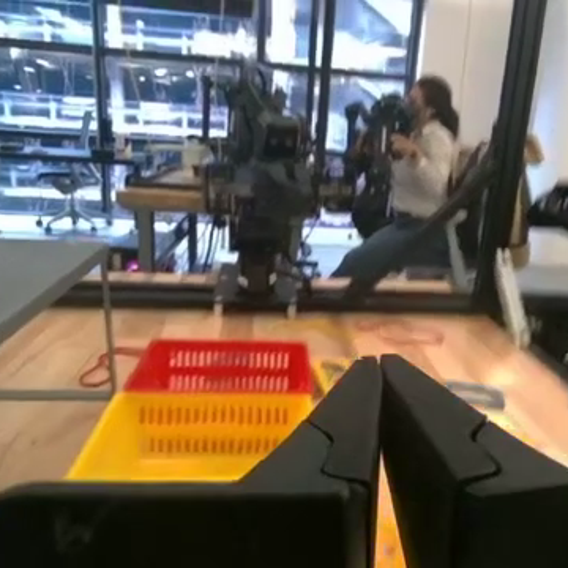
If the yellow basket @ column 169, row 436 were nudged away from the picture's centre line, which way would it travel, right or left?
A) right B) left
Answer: B)
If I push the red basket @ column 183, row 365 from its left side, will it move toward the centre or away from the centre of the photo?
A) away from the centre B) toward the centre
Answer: B)
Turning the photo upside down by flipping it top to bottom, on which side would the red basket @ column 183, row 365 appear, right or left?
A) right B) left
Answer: B)
